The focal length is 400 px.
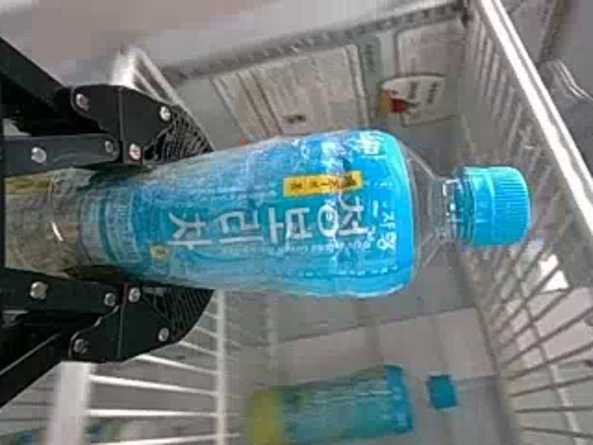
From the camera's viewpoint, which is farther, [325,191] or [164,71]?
[164,71]

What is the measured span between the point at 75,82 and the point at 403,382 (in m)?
0.413

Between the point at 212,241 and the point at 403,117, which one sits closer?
the point at 212,241

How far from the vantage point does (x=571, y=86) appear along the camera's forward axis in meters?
0.243

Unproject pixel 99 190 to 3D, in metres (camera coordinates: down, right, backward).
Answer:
(-0.012, -0.069, -0.151)

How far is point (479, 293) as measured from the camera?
0.498 metres

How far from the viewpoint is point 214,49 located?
0.364m

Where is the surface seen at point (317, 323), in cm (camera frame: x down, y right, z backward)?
(14.2, 3.1, -56.6)

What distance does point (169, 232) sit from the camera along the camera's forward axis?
136 mm

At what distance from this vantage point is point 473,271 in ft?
1.671

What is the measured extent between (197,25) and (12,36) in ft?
0.474

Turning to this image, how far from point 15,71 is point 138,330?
83 millimetres

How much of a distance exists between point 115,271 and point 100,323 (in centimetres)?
2.8

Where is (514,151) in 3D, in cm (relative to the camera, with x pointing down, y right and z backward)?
(-5.5, 16.7, -29.0)

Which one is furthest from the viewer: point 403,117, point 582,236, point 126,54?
point 403,117

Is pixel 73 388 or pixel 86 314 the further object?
pixel 73 388

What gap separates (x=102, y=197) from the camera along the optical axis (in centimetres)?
14.9

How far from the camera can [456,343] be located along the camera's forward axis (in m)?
0.493

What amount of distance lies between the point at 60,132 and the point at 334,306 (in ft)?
1.577

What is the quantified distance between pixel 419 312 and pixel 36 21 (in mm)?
506

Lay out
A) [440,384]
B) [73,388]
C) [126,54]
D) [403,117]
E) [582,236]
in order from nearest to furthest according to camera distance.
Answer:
1. [582,236]
2. [73,388]
3. [126,54]
4. [440,384]
5. [403,117]

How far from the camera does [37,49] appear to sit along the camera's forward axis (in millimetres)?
356

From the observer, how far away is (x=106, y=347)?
13.0 cm
